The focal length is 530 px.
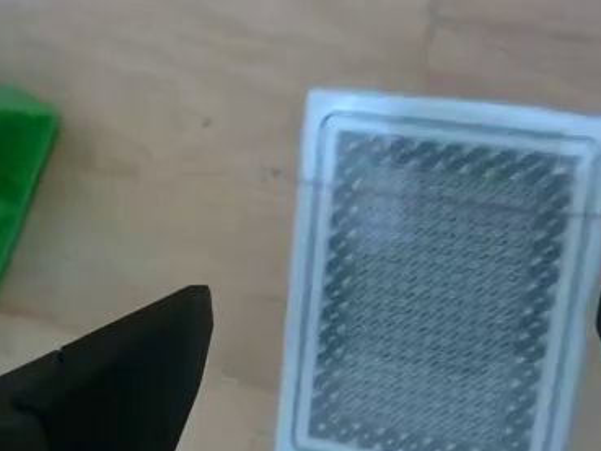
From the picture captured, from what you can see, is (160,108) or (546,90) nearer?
(546,90)

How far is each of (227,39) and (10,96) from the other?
62mm

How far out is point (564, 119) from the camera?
0.104 metres

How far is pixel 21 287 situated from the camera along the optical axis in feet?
0.563

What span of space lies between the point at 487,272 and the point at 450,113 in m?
0.036

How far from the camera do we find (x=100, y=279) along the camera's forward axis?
163 mm

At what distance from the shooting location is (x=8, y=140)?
0.150 m

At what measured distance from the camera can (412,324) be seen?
4.70 inches

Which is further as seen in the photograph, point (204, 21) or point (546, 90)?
point (204, 21)

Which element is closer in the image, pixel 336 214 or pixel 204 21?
pixel 336 214

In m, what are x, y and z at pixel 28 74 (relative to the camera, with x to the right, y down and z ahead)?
(-0.079, -0.044, 0.160)

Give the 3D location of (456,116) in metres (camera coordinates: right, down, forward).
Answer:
(0.034, -0.024, 0.110)

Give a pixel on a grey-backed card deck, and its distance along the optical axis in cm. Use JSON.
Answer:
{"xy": [447, 293], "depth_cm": 11.6}

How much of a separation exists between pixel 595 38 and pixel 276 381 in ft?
0.400

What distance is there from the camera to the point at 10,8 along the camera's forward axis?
15.9 cm

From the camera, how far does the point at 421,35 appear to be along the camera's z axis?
0.127 metres

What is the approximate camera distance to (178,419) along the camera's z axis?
94 mm
